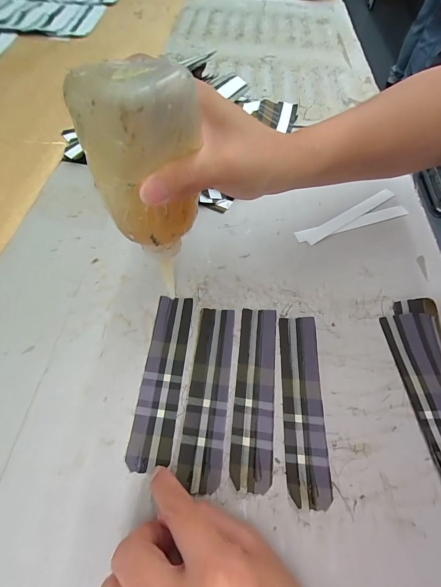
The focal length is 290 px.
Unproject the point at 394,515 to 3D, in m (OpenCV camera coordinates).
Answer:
(0.116, 0.148, 0.195)

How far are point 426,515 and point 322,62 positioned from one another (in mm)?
686

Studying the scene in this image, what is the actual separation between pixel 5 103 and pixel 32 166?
18.4 cm

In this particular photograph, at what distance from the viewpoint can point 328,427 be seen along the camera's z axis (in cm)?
22.4

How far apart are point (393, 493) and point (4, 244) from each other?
412 millimetres

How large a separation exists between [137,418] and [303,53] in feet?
2.260

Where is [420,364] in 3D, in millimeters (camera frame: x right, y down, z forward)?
(169, 60, 246)

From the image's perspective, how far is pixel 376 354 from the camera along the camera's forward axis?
0.254 meters

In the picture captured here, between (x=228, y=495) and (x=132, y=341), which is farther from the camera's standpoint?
(x=132, y=341)

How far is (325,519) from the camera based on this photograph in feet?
0.634

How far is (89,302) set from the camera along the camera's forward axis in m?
0.276

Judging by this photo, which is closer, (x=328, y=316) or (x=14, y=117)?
(x=328, y=316)

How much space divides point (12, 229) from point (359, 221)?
389 mm

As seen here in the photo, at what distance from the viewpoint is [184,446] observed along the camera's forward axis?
213mm

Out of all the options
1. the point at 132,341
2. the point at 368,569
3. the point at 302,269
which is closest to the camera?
the point at 368,569

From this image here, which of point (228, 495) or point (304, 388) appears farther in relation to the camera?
point (304, 388)

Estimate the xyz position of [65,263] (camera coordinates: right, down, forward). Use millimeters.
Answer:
(-160, -31, 300)

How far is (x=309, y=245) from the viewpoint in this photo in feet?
1.049

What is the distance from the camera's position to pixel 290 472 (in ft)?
0.679

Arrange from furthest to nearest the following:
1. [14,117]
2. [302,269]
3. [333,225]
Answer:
[14,117] > [333,225] > [302,269]

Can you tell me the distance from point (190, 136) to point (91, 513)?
24.6 cm

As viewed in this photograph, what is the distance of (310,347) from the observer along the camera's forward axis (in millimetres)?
257

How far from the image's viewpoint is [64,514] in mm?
193
